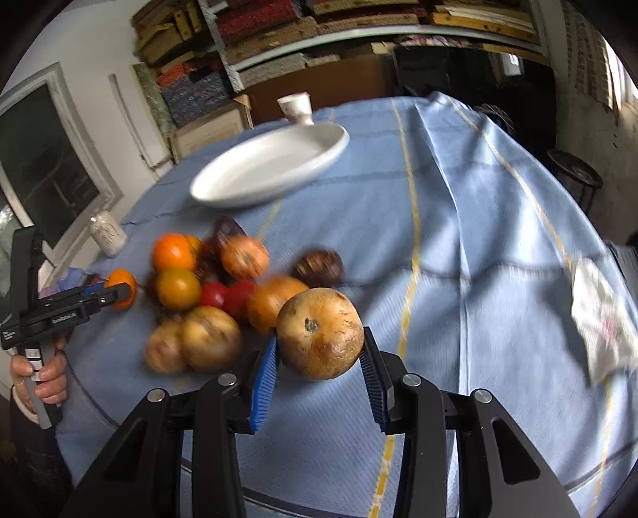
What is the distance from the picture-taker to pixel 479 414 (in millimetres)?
52

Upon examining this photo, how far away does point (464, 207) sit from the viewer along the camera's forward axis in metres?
0.20

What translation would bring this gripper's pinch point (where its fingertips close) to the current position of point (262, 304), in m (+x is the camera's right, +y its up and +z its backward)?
(-0.036, 0.017, -0.014)

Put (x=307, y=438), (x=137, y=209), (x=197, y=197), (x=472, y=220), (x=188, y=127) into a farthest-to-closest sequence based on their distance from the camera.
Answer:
(x=188, y=127) > (x=137, y=209) > (x=197, y=197) > (x=472, y=220) > (x=307, y=438)

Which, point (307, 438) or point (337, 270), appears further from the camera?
point (337, 270)

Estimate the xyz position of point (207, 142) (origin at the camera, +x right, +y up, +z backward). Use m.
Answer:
(-0.734, 0.838, -1.311)

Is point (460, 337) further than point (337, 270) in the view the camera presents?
No

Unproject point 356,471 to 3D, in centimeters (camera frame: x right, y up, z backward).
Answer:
(1.9, -10.4, -9.6)

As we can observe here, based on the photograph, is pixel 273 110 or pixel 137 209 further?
pixel 273 110

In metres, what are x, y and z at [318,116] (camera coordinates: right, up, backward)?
(-0.005, 0.398, -0.543)

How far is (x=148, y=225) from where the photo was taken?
0.40 metres

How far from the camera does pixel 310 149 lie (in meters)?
0.38

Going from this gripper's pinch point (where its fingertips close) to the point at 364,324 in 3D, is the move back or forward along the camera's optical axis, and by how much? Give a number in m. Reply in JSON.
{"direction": "forward", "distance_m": 0.023}

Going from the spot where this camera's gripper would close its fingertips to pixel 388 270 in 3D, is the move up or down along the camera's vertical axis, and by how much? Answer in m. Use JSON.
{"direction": "up", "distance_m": 0.037}

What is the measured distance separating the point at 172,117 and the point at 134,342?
188.8 centimetres

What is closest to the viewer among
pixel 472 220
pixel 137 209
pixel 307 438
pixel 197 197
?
pixel 307 438

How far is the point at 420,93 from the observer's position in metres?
0.93

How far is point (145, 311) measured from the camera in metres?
0.23

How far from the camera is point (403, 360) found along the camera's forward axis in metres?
0.13

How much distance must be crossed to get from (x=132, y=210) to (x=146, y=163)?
1.13 metres

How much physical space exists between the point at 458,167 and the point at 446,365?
9.57 inches

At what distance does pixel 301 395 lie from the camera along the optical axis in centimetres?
13.3

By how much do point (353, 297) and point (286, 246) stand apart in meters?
0.09

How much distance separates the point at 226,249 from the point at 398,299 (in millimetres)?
142

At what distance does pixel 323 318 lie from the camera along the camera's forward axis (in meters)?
0.11

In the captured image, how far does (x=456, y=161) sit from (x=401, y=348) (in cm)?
25.7

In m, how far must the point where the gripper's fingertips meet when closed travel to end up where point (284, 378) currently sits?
0.04
